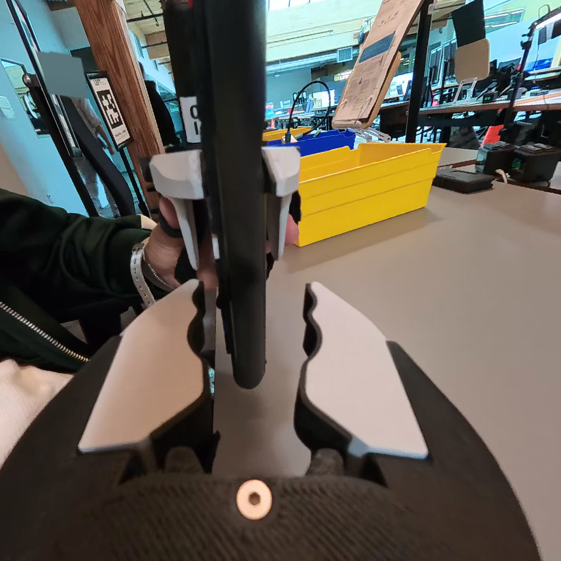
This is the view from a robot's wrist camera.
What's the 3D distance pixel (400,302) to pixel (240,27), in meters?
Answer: About 0.295 m, straight-line.
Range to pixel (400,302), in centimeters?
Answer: About 32.3 cm from the camera.
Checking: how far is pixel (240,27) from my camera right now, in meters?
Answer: That's 0.078 m.
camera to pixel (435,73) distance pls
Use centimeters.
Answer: It's 361.3 cm away.
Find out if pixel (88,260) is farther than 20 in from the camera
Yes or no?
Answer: no
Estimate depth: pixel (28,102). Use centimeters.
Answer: Depth: 361.6 cm.
